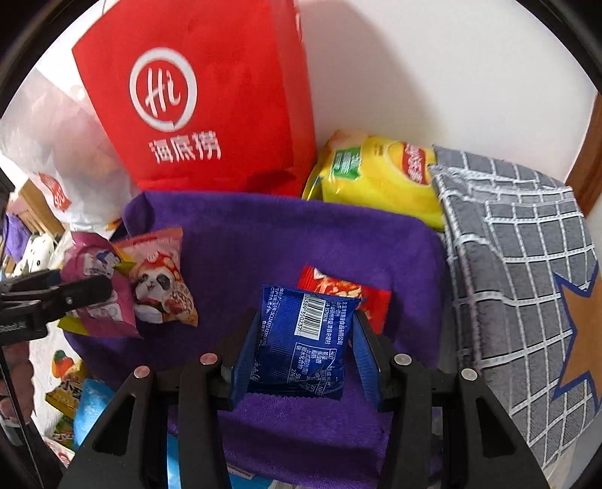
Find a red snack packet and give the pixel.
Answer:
[346, 293]

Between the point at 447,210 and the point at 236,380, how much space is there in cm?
17.4

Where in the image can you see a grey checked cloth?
(527, 263)

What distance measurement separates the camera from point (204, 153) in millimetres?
184

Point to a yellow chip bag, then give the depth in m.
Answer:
(376, 177), 0.202 m

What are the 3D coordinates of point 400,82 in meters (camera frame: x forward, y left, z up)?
(0.195, -0.109, 0.200)

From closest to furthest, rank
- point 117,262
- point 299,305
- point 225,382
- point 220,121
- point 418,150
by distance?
point 225,382
point 299,305
point 117,262
point 220,121
point 418,150

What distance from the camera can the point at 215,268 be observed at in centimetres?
20.6

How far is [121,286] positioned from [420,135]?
0.354m

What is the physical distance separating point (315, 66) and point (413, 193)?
0.181 m

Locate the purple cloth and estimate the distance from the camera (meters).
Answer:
(263,241), 0.214 meters

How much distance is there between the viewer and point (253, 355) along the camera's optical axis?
93 mm

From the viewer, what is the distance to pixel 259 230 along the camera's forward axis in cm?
22.0

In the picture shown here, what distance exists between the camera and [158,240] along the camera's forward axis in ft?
0.583

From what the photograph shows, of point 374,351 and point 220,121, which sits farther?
point 220,121

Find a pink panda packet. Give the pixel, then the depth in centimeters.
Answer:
(162, 282), 16.0 centimeters

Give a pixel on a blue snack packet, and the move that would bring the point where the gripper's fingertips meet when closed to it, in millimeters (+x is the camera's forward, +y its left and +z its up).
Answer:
(305, 339), offset (-28, 1, -2)

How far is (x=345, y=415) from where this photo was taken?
126 millimetres

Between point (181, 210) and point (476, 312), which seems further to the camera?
point (181, 210)

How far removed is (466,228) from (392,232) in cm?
6.3

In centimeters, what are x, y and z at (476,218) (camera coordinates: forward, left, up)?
(14.4, -13.4, 2.9)

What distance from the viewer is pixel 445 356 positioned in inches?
5.80

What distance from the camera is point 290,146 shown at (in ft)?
0.556
